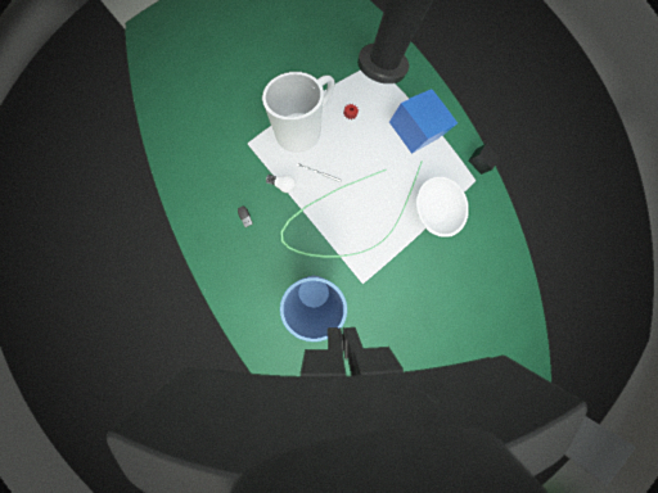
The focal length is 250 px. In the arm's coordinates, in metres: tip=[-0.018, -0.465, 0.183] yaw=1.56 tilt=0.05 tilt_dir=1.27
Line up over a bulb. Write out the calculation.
Bulb: pixel (282, 182)
Going straight down, the gripper lands at: (326, 287)
Gap right in the picture ≈ -0.060 m
Gap up in the picture ≈ 0.145 m
Picture right, in the arm's axes = (cos(yaw), sin(yaw)) = (cos(1.56), sin(1.56)) = (0.011, 1.000)
Picture up, in the arm's axes = (-sin(yaw), cos(yaw)) = (-1.000, 0.011)
Move = gap right × picture right + gap up × picture up = -0.060 × (0.011, 1.000) + 0.145 × (-1.000, 0.011) = (-0.146, -0.058) m
Target = tip + move = (-0.018, -0.465) + (-0.146, -0.058) = (-0.164, -0.523) m
Length of the move = √((-0.146)² + (-0.058)²) = 0.157 m
Lined up to begin with (within 0.02 m)? 0.157 ≥ 0.02, so no
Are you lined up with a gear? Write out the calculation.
Gear: pixel (351, 112)
Going straight down, the gripper lands at: (326, 287)
Gap right in the picture ≈ 0.039 m
Gap up in the picture ≈ 0.259 m
Picture right, in the arm's axes = (cos(yaw), sin(yaw)) = (cos(1.56), sin(1.56)) = (0.011, 1.000)
Picture up, in the arm's axes = (-sin(yaw), cos(yaw)) = (-1.000, 0.011)
Move = gap right × picture right + gap up × picture up = 0.039 × (0.011, 1.000) + 0.259 × (-1.000, 0.011) = (-0.259, 0.042) m
Target = tip + move = (-0.018, -0.465) + (-0.259, 0.042) = (-0.277, -0.423) m
Length of the move = √((-0.259)² + 0.042²) = 0.262 m
Lined up (within 0.02 m)? 0.262 ≥ 0.02, so no
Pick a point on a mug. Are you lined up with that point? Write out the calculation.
Mug: pixel (297, 102)
Going straight down, the gripper lands at: (326, 287)
Gap right in the picture ≈ -0.041 m
Gap up in the picture ≈ 0.264 m
Picture right, in the arm's axes = (cos(yaw), sin(yaw)) = (cos(1.56), sin(1.56)) = (0.011, 1.000)
Picture up, in the arm's axes = (-sin(yaw), cos(yaw)) = (-1.000, 0.011)
Move = gap right × picture right + gap up × picture up = -0.041 × (0.011, 1.000) + 0.264 × (-1.000, 0.011) = (-0.264, -0.038) m
Target = tip + move = (-0.018, -0.465) + (-0.264, -0.038) = (-0.282, -0.503) m
Length of the move = √((-0.264)² + (-0.038)²) = 0.267 m
Lined up (within 0.02 m)? 0.267 ≥ 0.02, so no
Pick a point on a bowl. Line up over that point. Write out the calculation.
Bowl: pixel (442, 207)
Going straight down, the gripper lands at: (326, 287)
Gap right in the picture ≈ 0.182 m
Gap up in the picture ≈ 0.118 m
Picture right, in the arm's axes = (cos(yaw), sin(yaw)) = (cos(1.56), sin(1.56)) = (0.011, 1.000)
Picture up, in the arm's axes = (-sin(yaw), cos(yaw)) = (-1.000, 0.011)
Move = gap right × picture right + gap up × picture up = 0.182 × (0.011, 1.000) + 0.118 × (-1.000, 0.011) = (-0.116, 0.183) m
Target = tip + move = (-0.018, -0.465) + (-0.116, 0.183) = (-0.134, -0.282) m
Length of the move = √((-0.116)² + 0.183²) = 0.217 m
Lined up to begin with (within 0.02 m)? 0.217 ≥ 0.02, so no
